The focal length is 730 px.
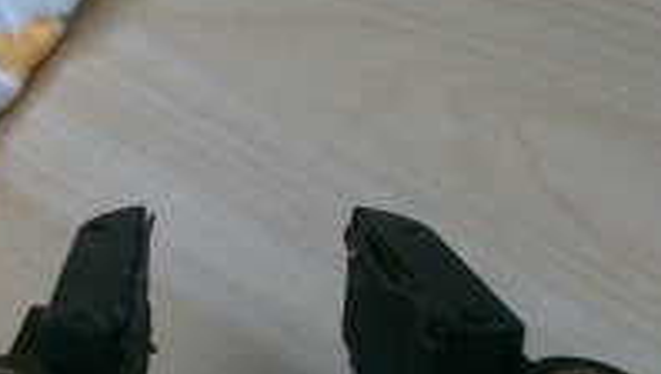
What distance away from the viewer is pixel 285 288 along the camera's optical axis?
0.459ft

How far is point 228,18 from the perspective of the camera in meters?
0.175

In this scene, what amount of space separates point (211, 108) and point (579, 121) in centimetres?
7.7

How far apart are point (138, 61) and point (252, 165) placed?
0.039 metres

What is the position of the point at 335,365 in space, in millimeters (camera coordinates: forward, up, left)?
(133, -32, 0)

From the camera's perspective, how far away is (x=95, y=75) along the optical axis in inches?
6.41

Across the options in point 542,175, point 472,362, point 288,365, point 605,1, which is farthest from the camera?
point 605,1

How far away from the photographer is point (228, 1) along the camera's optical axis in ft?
0.581

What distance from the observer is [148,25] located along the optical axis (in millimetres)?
172

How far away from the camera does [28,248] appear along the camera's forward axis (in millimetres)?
139

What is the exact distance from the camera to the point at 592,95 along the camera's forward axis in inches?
6.68

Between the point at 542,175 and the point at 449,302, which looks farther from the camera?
the point at 542,175

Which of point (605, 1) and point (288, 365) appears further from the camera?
point (605, 1)

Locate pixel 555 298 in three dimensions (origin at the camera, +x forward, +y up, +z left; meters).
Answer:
(0.144, -0.021, -0.040)

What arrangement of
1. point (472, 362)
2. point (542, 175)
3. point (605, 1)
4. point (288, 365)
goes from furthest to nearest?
point (605, 1) > point (542, 175) > point (288, 365) > point (472, 362)

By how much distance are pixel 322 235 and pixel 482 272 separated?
0.031 meters

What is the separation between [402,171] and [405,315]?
0.081 m

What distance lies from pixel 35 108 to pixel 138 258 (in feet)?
0.298

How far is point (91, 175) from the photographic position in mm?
149

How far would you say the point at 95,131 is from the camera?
0.508 feet

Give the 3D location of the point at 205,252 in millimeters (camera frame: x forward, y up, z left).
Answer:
(142, -13, 25)

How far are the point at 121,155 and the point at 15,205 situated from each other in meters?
0.025
